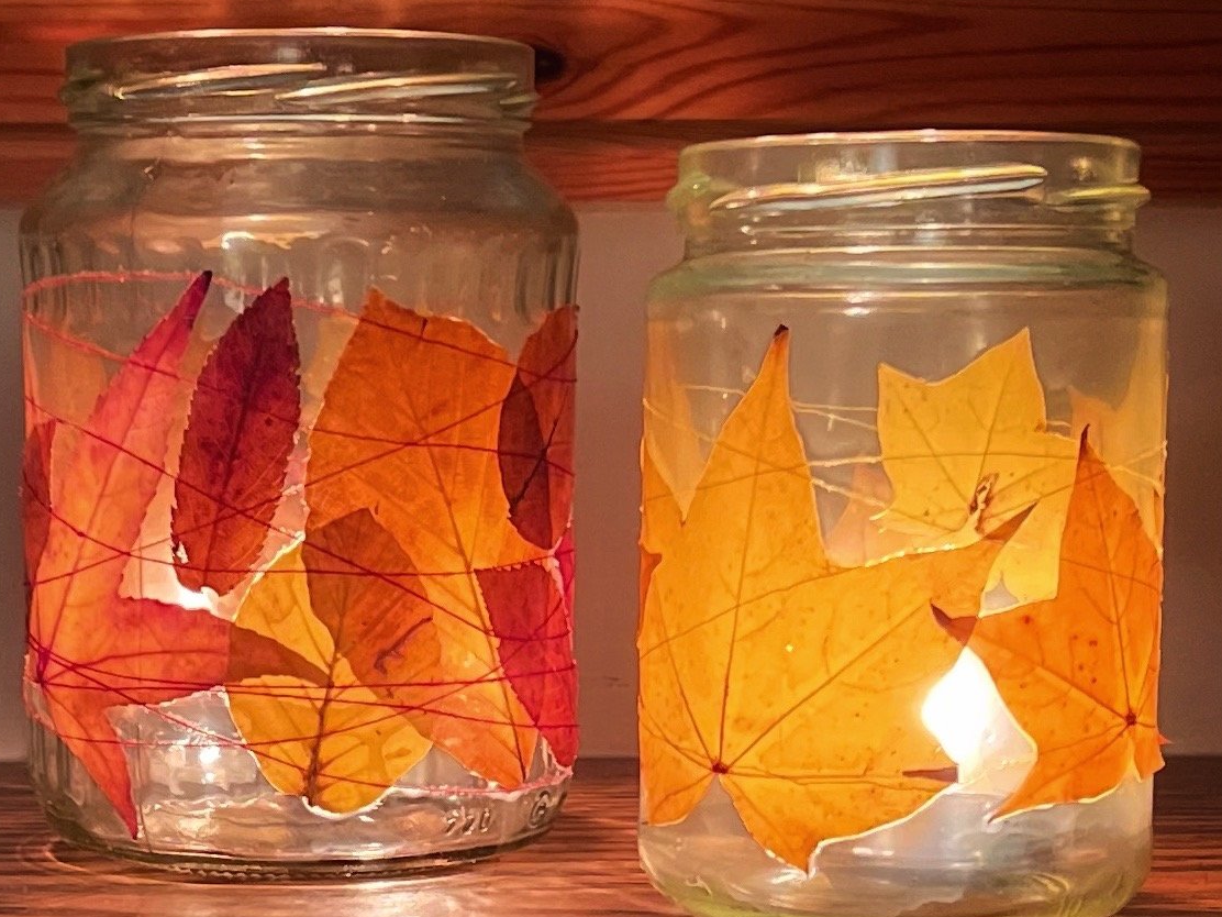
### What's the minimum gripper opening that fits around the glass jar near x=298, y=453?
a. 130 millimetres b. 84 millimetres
b

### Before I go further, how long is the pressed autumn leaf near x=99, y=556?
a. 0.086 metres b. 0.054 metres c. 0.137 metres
a

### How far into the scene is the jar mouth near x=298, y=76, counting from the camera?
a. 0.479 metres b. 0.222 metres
a

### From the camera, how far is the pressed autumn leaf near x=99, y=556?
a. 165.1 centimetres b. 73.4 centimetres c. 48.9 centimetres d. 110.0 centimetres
c

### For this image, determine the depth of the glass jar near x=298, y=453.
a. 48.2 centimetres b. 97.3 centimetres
a

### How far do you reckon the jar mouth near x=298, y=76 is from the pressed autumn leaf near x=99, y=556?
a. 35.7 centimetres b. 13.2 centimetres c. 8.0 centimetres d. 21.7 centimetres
c

